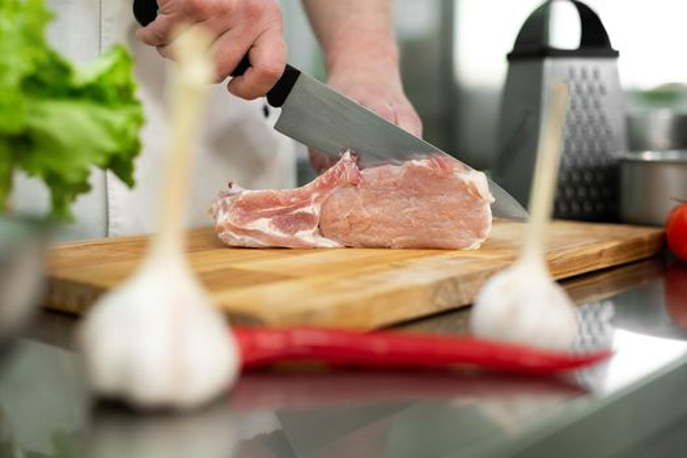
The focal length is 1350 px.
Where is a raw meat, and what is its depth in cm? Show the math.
Position in the image: (363, 210)
Edges: (216, 217), (491, 199)
Apparent size = sqrt((491 - 216)^2 + (217 - 199)^2) = 276 px
True size: about 15.4 cm
Depth = focal length * true size / apparent size = 1350 * 15.4 / 276 = 75.3 cm
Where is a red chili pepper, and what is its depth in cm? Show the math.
Position in the image: (398, 351)
Edges: (238, 343), (607, 356)
Apparent size = sqrt((607 - 238)^2 + (356 - 343)^2) = 369 px
True size: about 14.0 cm
Depth = focal length * true size / apparent size = 1350 * 14.0 / 369 = 51.2 cm
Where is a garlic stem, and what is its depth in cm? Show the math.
Position in the image: (546, 176)
Edges: (531, 262), (560, 83)
Apparent size = sqrt((560 - 531)^2 + (262 - 83)^2) = 181 px
True size: about 6.9 cm
Depth = focal length * true size / apparent size = 1350 * 6.9 / 181 = 51.5 cm
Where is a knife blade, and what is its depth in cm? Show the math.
Position in the image: (359, 131)
Edges: (270, 94), (526, 212)
Apparent size = sqrt((526 - 270)^2 + (212 - 94)^2) = 282 px
True size: about 16.3 cm
Depth = focal length * true size / apparent size = 1350 * 16.3 / 282 = 78.0 cm
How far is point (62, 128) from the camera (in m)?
0.502
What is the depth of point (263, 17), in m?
0.779
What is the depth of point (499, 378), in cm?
52.5
